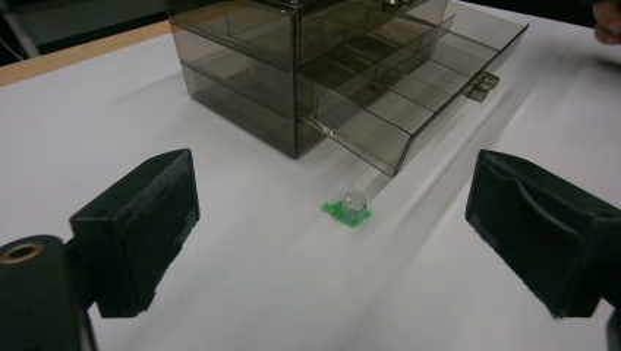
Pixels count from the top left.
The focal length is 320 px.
The direct distance between the surface at (101, 281) and the surface at (216, 38) works out to 20.0 cm.
The camera sees the surface at (352, 328) at a depth of 15.4 cm.
The camera's distance to the surface at (299, 146) comes out to 23.2 cm.
The straight-line distance between the surface at (352, 328) and the surface at (299, 146) is 12.6 cm.
Seen from the camera, the surface at (560, 87) lies at a depth of 32.5 cm.
For the surface at (216, 38) versus the surface at (136, 187), closer to the camera is the surface at (136, 187).
